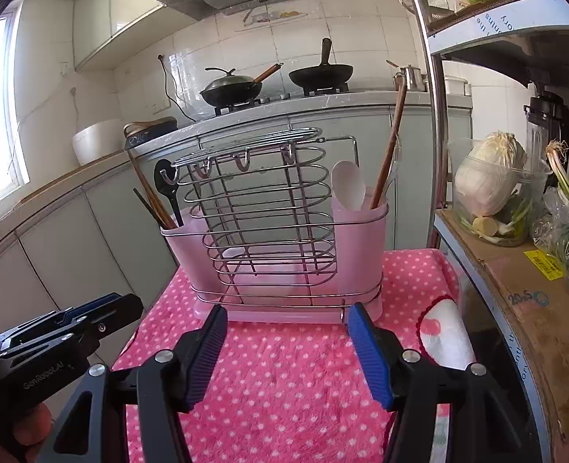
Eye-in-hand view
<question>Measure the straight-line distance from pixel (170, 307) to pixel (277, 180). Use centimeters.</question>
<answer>73.7 centimeters</answer>
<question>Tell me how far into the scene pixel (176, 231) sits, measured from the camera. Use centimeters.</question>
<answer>28.0 centimeters</answer>
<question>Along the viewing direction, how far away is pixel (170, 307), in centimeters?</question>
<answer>39.2 centimeters</answer>
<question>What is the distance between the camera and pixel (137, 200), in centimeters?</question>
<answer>106.2 centimeters</answer>
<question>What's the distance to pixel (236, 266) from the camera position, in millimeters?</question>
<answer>393 millimeters</answer>
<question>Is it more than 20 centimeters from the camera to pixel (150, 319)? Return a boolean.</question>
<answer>true</answer>
